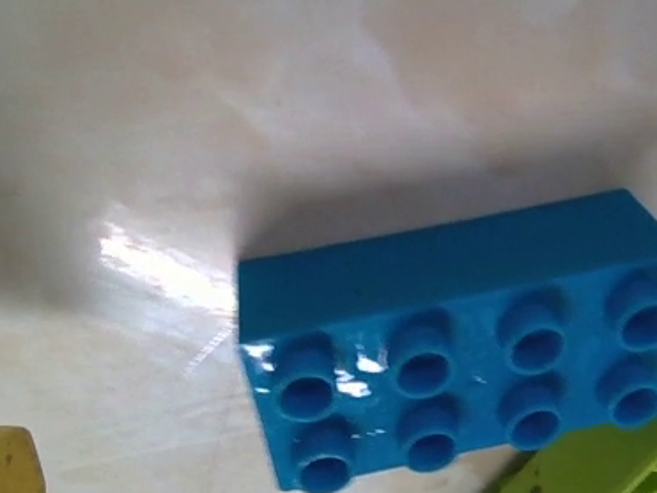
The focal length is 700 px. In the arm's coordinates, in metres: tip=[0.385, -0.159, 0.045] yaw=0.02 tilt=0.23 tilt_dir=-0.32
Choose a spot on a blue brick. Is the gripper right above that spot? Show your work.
Blue brick: pixel (461, 341)
Spot straight below the gripper: (358, 404)
Offset right in the image ≈ 0.015 m
Offset up in the image ≈ 0.010 m
Image right, in the arm's axes = (cos(yaw), sin(yaw)) = (cos(0.02), sin(0.02)) = (1.000, 0.020)
Image up, in the arm's axes = (-sin(yaw), cos(yaw)) = (-0.020, 1.000)
Move = offset right × image right + offset up × image up = 0.015 × (1.000, 0.020) + 0.010 × (-0.020, 1.000) = (0.015, 0.010) m
Target = tip + move = (0.385, -0.159) + (0.015, 0.010) = (0.400, -0.149) m
Distance to move = √(0.015² + 0.010²) = 0.018 m
Lined up (within 0.02 m)? 0.018 < 0.02, so yes
